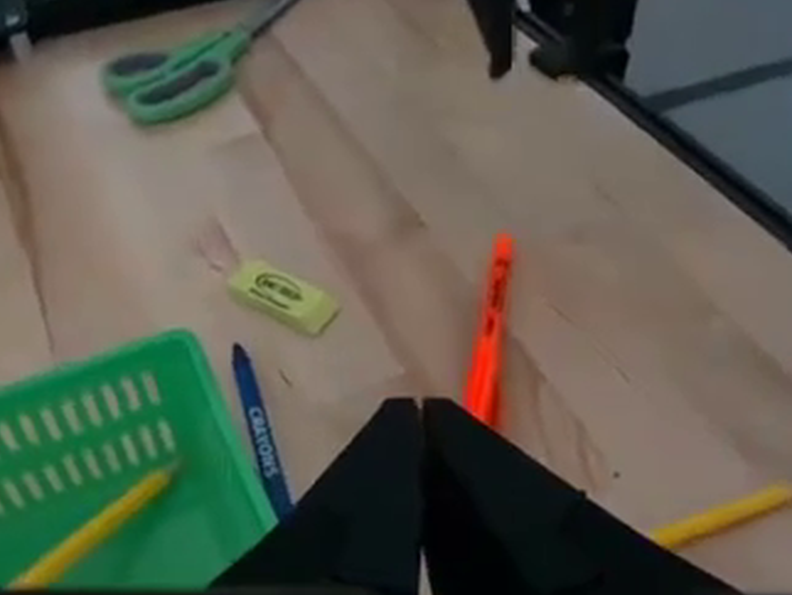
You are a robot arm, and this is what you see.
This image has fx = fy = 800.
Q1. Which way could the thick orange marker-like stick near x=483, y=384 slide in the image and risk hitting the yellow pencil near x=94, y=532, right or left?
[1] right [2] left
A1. [2]

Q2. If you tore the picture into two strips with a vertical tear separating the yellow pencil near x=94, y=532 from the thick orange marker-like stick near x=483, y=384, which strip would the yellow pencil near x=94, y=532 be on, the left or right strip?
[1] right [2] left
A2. [2]

